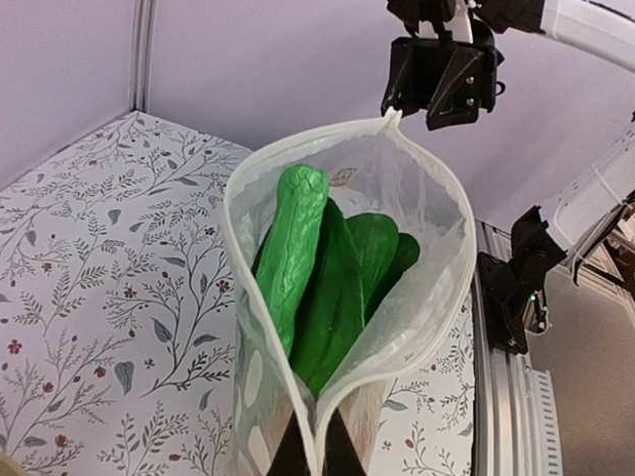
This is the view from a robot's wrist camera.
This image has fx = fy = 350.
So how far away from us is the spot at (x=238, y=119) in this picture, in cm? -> 65.5 centimetres.
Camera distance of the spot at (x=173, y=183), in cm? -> 49.1 centimetres.
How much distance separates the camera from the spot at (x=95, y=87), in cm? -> 51.9 centimetres.
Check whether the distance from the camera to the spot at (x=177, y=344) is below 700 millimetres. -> Yep.
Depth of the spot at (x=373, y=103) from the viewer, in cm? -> 57.9 centimetres.
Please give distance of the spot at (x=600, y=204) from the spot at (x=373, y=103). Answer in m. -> 0.402 metres.
